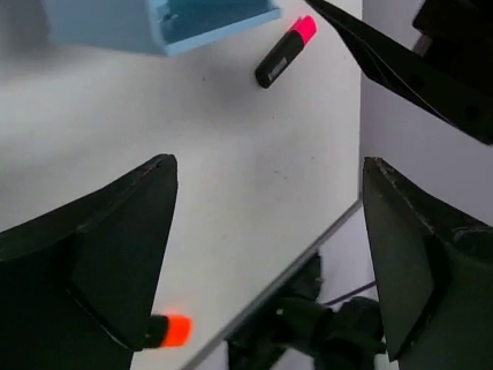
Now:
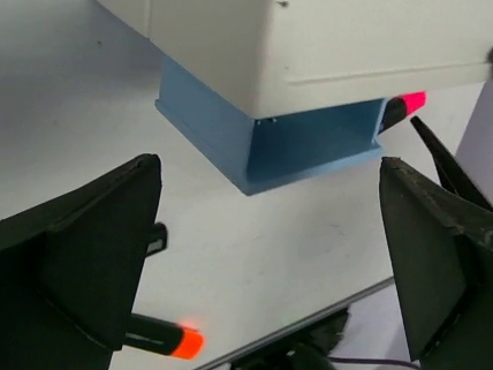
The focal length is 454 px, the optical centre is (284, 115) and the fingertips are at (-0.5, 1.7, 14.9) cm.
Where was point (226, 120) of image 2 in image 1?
out of view
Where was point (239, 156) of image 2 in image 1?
[145, 18]
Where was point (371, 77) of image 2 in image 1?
out of view
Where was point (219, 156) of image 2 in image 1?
[127, 35]
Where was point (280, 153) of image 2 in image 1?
[187, 21]
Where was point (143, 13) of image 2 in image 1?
out of view
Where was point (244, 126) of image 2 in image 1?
out of view
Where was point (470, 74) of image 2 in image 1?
out of view
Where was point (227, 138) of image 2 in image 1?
[128, 10]
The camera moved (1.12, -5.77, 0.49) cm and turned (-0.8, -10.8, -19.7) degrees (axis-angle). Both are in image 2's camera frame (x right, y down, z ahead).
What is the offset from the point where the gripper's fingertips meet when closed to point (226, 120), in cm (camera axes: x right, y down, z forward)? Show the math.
Same point in image 1: out of view, so can't triangulate
Estimated depth ≈ 16.4 cm
Right of the camera = (x − centre x) × depth ÷ focal length = (226 − 284) × 16.4 ÷ 454 = -2.1 cm
Down from the camera = (y − centre y) × depth ÷ focal length = (120 − 115) × 16.4 ÷ 454 = 0.2 cm
Offset = (right, down, depth) − fingertips = (-2.1, 0.2, 16.4) − (-0.5, 1.7, 14.9) = (-1.6, -1.5, 1.5) cm
Would closing now pinch that exact spot? no
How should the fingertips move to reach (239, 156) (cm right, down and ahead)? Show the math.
Same point in image 1: (145, 18)
Lens distortion: small
With the camera's turn undone = (145, 18) rotated by (0.8, 10.8, 19.7) degrees = (273, -11)
Shift in y = -11 − 156 = -167 px
Pixels from centre = -11 − 115 = -126 px
Depth = (focal length × move down − pixels from centre × move ahead) ÷ shift = (454 × (-5.77) − (-126) × 0.49) ÷ (-167) = (-2619.58 − (-61.74)) ÷ (-167) = -2557.84 ÷ (-167) = 15.3 cm
Right of the camera = (x − centre x) × depth ÷ focal length = (239 − 284) × 15.3 ÷ 454 = -1.5 cm
Down from the camera = (y − centre y) × depth ÷ focal length = (156 − 115) × 15.3 ÷ 454 = 1.4 cm
Offset = (right, down, depth) − fingertips = (-1.5, 1.4, 15.3) − (-0.5, 1.7, 14.9) = (-1.0, -0.3, 0.4) cm
Would closing now pinch that exact spot? yes
